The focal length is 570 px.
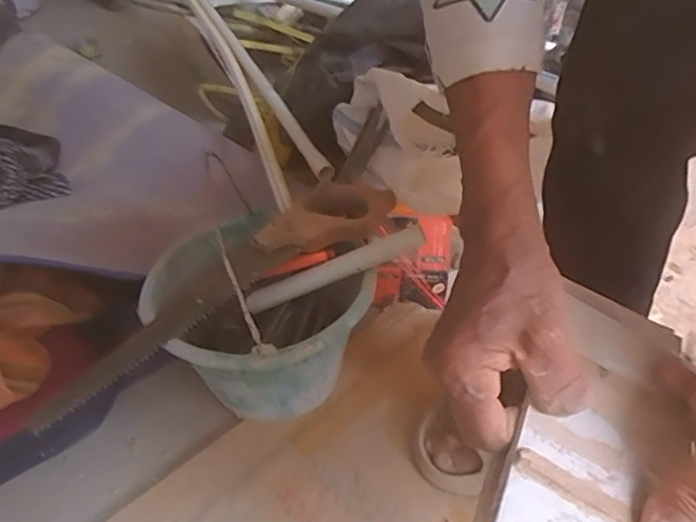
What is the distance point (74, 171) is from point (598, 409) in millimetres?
1045

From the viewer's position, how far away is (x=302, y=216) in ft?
2.215

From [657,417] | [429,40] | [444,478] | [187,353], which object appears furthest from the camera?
[444,478]

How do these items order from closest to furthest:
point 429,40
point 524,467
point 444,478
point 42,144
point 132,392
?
point 524,467, point 429,40, point 444,478, point 132,392, point 42,144

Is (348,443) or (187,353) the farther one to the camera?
(348,443)

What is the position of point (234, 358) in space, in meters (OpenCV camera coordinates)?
(-0.111, 0.096, 0.550)

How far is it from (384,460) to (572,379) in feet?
1.276

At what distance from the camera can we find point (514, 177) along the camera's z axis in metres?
0.320

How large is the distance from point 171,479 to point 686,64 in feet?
2.015

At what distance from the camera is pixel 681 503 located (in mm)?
272

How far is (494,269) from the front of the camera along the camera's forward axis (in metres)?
0.308

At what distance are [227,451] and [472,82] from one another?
0.509 meters

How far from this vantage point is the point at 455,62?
0.337 metres

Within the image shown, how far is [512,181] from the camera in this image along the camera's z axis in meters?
0.320

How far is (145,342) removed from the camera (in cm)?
56.7

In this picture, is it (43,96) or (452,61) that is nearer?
(452,61)

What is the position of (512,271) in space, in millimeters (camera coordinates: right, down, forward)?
(87, 6, 302)

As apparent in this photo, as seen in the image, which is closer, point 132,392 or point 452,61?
point 452,61

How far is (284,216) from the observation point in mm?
672

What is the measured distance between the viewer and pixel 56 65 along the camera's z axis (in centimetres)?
134.3

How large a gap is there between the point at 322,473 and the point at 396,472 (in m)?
0.082

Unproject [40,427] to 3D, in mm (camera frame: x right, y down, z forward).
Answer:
(-273, 148, 494)

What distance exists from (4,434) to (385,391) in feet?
1.397
